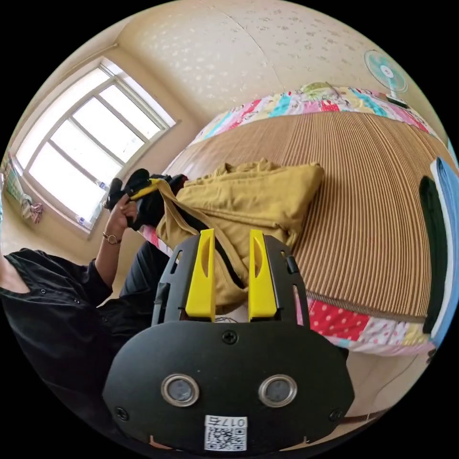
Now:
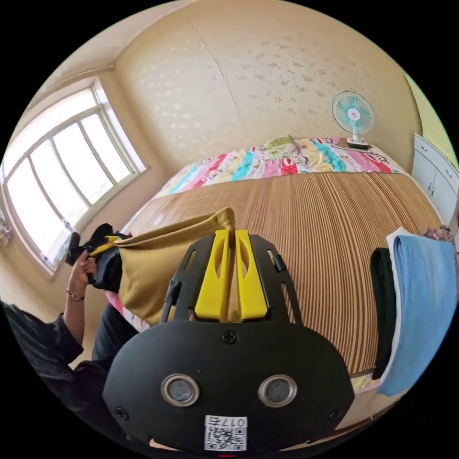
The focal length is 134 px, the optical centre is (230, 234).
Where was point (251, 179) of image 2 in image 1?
[290, 115]
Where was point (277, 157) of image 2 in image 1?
[316, 98]
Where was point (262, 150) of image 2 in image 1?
[299, 94]
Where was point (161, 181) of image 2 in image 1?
[193, 133]
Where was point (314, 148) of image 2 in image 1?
[354, 96]
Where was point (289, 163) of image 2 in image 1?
[330, 103]
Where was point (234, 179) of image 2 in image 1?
[272, 116]
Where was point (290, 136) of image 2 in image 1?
[328, 83]
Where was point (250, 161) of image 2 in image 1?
[287, 102]
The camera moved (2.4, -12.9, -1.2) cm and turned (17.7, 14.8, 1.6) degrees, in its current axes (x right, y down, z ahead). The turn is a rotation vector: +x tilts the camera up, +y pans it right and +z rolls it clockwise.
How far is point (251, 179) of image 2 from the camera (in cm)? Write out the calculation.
Match in image 1: (290, 115)
Lens distortion: too large to triangulate
Depth ≈ 79.0 cm
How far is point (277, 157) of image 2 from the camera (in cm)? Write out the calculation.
Match in image 1: (316, 98)
Lens distortion: too large to triangulate
Depth ≈ 92.5 cm
